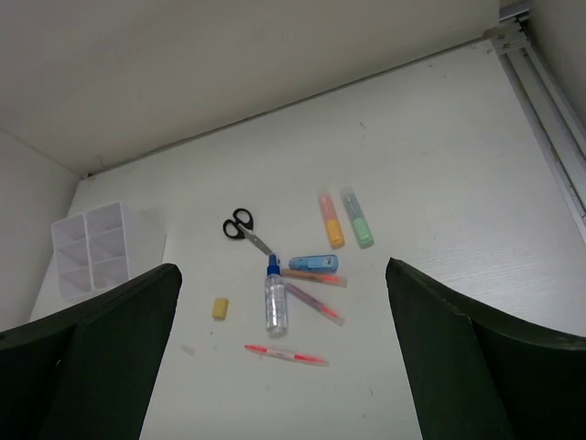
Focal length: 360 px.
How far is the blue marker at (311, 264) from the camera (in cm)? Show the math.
Real span ≈ 8.6 cm
Edges: (288, 264), (338, 264)
Span in pixels = 338 - 288 = 50 px
Depth = focal length * real span / span in pixels = 360 * 8.6 / 50 = 61.9 cm
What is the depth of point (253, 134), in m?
0.83
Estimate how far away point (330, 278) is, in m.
0.58
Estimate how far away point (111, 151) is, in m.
1.00
